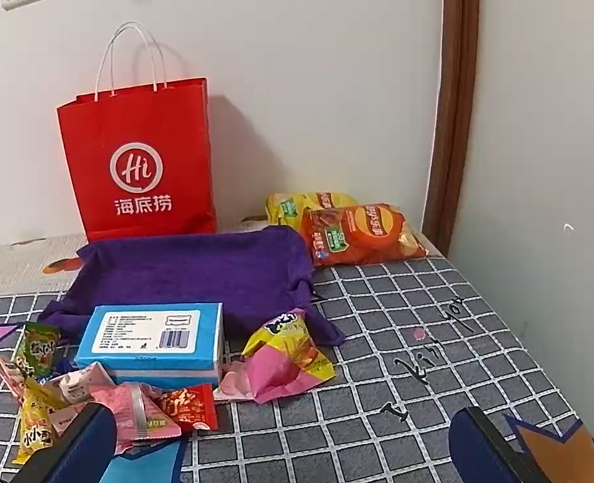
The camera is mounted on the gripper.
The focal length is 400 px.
camera range to the surface at [312, 469]:
31.3 cm
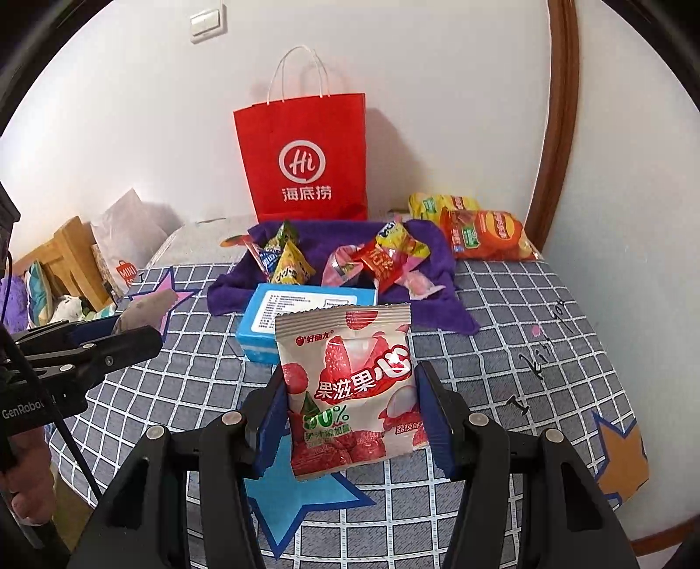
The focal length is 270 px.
camera range to the surface at [520, 276]:
42.7 cm
